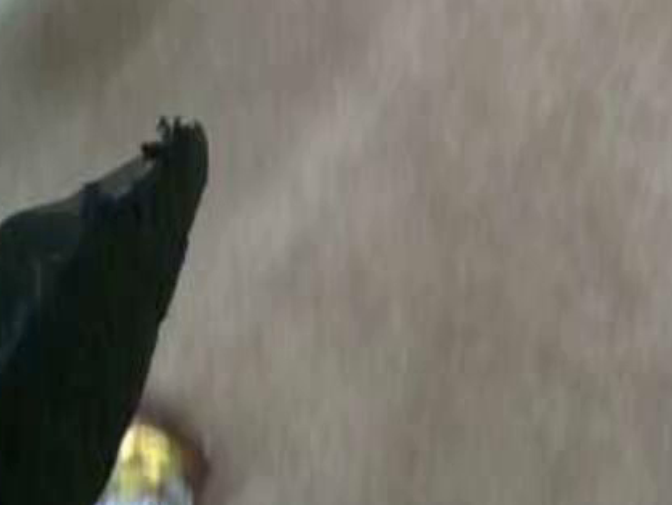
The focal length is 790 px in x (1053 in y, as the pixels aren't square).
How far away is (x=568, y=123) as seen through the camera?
1.267 feet

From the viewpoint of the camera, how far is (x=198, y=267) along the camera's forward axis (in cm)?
39.0

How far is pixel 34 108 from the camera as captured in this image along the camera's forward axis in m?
0.437

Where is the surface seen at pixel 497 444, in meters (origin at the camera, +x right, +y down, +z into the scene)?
(0.071, 0.063, 0.342)

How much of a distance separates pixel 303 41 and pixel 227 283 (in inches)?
4.28

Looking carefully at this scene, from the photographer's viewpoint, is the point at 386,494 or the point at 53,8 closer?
the point at 386,494

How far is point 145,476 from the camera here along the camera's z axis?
34.5 centimetres

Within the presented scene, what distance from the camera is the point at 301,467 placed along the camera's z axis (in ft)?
1.156

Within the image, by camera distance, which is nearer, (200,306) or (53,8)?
(200,306)

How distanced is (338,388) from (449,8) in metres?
0.167

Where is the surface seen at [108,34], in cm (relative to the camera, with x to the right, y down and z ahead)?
(-12.1, -9.0, 44.6)

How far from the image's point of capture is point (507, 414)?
345mm

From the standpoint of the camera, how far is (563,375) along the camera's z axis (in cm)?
34.6

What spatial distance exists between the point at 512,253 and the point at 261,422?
5.02 inches

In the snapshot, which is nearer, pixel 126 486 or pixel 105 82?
pixel 126 486

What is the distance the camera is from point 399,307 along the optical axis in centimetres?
36.9

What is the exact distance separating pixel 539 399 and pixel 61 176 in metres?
0.250

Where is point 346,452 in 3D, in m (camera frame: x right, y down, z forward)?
(0.006, 0.064, 0.351)

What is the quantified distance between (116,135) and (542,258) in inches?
8.70

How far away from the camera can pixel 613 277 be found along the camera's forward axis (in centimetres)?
35.7
